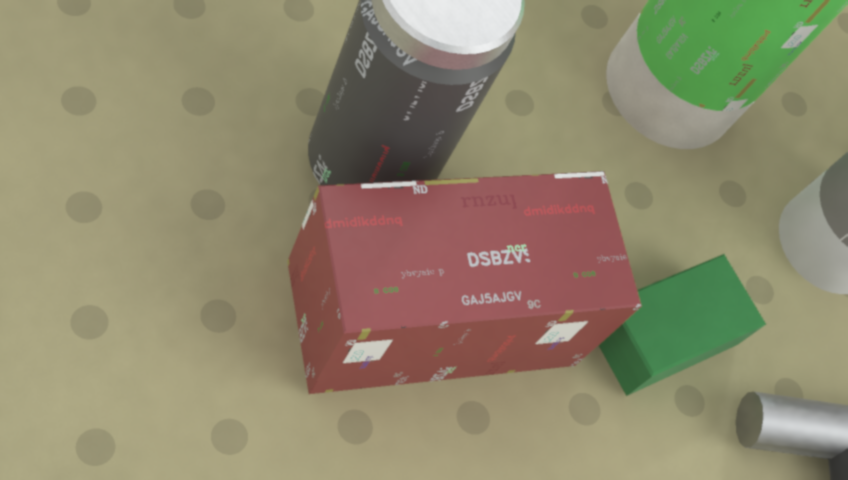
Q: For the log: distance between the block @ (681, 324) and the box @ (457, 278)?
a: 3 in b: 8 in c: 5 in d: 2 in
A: c
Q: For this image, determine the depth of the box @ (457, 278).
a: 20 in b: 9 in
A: a
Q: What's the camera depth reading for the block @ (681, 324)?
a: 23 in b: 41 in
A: a
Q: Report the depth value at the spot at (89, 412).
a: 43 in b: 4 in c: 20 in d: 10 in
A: c
